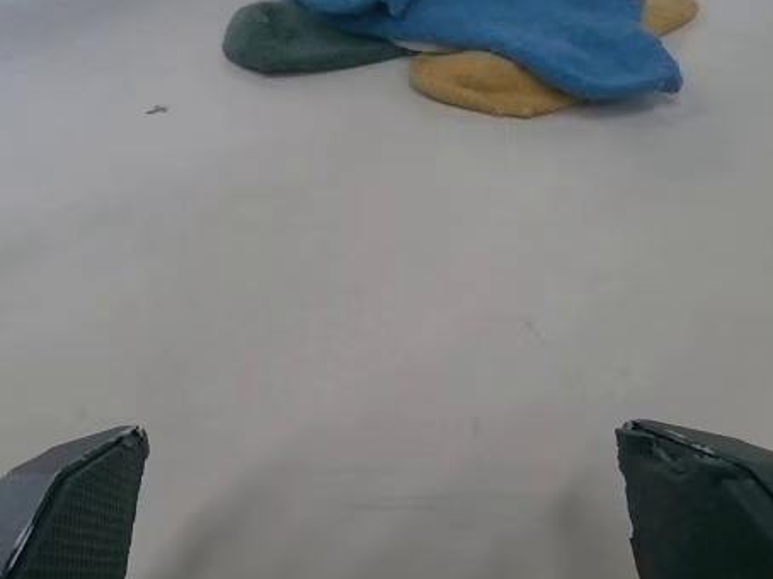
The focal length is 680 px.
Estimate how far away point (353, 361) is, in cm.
17.0
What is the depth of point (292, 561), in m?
0.133
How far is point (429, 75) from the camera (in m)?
0.269
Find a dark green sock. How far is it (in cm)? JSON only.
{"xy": [271, 36], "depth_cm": 29.7}
